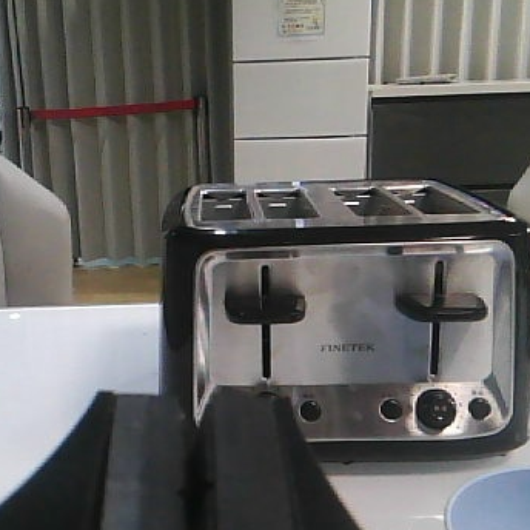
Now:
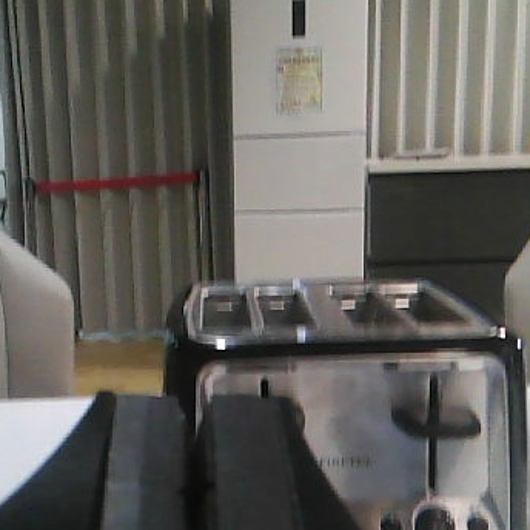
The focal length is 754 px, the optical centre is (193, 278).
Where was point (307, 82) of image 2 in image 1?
[309, 4]
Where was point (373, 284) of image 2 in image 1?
[377, 185]
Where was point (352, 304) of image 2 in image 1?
[355, 201]
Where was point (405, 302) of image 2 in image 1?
[411, 197]
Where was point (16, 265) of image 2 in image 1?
[12, 183]
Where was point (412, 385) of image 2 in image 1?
[416, 270]
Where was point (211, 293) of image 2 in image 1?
[210, 192]
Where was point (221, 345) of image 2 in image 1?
[220, 230]
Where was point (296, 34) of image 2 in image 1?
out of view
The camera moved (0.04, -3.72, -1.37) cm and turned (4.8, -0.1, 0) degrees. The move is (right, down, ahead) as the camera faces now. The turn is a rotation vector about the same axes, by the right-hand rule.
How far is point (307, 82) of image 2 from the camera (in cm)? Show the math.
In image 1: (309, 4)
Lens distortion: small
Corrected for the turn = (309, 4) rotated by (-4.8, 0.1, 0) degrees = (307, 73)
Parallax in y = 73 - 82 = -9 px, too small to triangulate
Estimated depth: about 331.7 cm
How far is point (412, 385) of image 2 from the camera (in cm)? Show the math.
In image 1: (416, 270)
Lens distortion: small
Corrected for the turn = (416, 270) rotated by (-4.8, 0.1, 0) degrees = (418, 333)
Parallax in y = 333 - 385 = -52 px
Pixels from centre = 333 - 278 = 55 px
Depth = (focal length * move down - pixels from centre * move ahead) / parallax = (754 * (-3.72) - 55 * (-1.37)) / (-52) = (-2804.88 - (-75.35)) / (-52) = -2729.53 / (-52) = 52.5 cm
